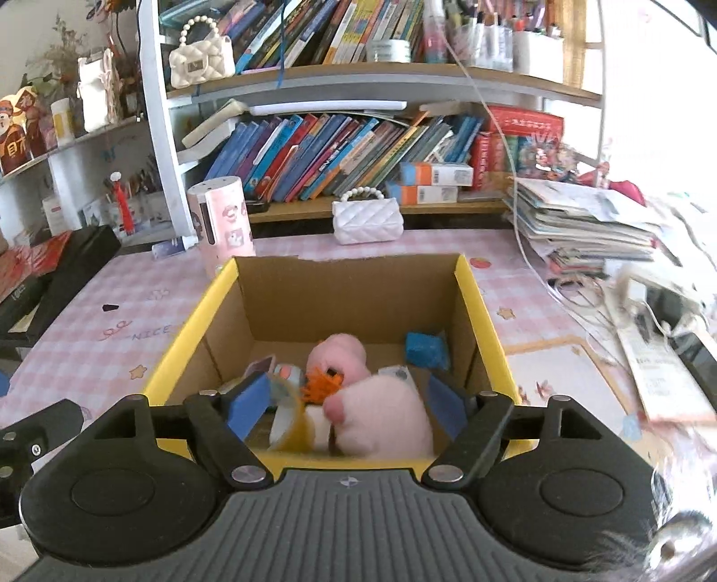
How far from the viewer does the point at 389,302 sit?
346 mm

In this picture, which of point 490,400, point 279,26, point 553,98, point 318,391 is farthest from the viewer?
point 553,98

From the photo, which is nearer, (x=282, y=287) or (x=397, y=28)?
(x=282, y=287)

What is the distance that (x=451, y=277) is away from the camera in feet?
1.06

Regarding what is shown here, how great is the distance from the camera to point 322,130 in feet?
2.04

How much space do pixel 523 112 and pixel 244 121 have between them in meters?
0.62

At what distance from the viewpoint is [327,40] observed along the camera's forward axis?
0.51 meters

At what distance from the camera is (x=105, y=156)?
79.0cm

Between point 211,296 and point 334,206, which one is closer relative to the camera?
point 211,296

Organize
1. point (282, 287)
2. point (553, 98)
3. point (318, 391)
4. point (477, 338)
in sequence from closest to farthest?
1. point (477, 338)
2. point (318, 391)
3. point (282, 287)
4. point (553, 98)

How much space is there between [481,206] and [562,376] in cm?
43.9

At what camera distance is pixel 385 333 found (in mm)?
371

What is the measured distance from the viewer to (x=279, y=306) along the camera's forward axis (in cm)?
36.3

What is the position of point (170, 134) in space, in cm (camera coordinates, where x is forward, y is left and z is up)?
(53.2, 34.1, 31.8)

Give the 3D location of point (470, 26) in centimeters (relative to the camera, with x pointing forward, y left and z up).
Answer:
(41.9, -22.4, 48.4)

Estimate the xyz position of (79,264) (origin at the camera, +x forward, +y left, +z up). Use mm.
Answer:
(554, 572, 70)

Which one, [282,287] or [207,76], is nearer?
[282,287]

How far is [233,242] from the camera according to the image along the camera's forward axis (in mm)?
461

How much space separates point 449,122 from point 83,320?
2.702 feet

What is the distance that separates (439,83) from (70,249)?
0.92 metres

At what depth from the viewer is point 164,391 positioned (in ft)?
0.67

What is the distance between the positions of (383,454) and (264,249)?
0.48m

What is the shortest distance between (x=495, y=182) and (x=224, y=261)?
60.5 cm
